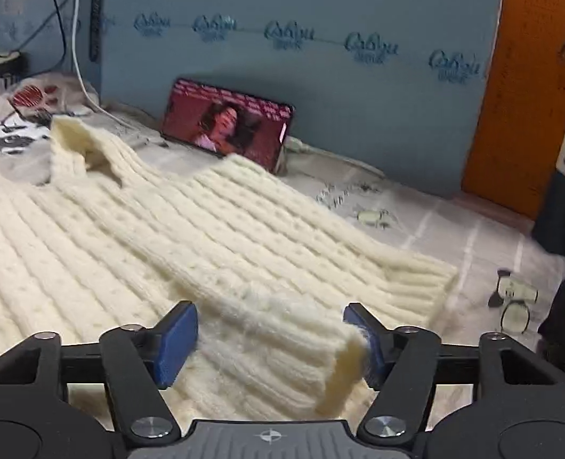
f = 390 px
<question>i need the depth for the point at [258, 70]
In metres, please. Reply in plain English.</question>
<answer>The z-distance from the camera to the point at [258, 70] is 0.409 m.</answer>
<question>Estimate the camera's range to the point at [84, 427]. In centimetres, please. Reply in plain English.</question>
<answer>From the viewpoint of this photo, the point at [84, 427] is 5.3 cm away.</answer>
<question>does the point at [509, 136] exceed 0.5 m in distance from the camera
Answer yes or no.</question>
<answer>No.</answer>
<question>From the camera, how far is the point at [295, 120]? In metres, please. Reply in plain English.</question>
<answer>From the viewpoint of this photo, the point at [295, 120] is 0.421 m away.</answer>
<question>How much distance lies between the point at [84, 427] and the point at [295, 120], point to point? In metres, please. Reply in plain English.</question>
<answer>The segment joining the point at [84, 427] and the point at [295, 120] has a length of 0.400 m.</answer>
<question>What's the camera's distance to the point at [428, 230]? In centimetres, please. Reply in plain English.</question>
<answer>The z-distance from the camera to the point at [428, 230] is 32.8 cm.</answer>
